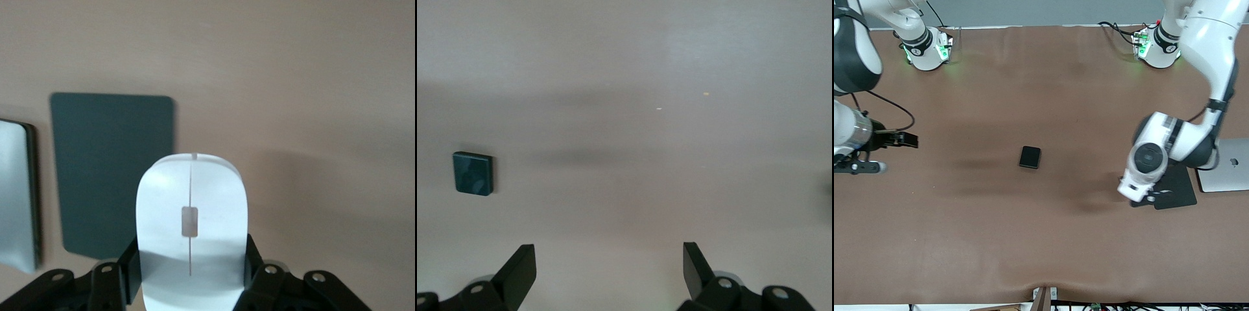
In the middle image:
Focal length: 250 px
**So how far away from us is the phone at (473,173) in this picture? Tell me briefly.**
The distance between the lens and the phone at (473,173) is 490mm.

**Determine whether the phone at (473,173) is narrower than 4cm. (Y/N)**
N

